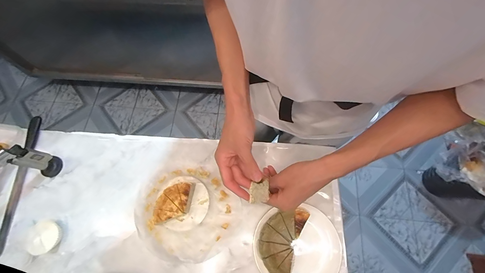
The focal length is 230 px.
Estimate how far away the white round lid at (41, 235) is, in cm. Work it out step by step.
Edge pixels: (25, 238), (62, 238)
Actual span ≈ 8.3 cm
Apparent span = 62 − 25 = 37 px
Depth = focal length × actual span / apparent span = 230 × 8.3 / 37 = 51.6 cm
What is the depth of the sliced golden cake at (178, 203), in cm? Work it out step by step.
Edge pixels: (195, 183), (155, 224)
Actual span ≈ 14.2 cm
Apparent span = √((195 − 155)² + (224 − 183)²) = 57 px
Depth = focal length × actual span / apparent span = 230 × 14.2 / 57 = 57.3 cm
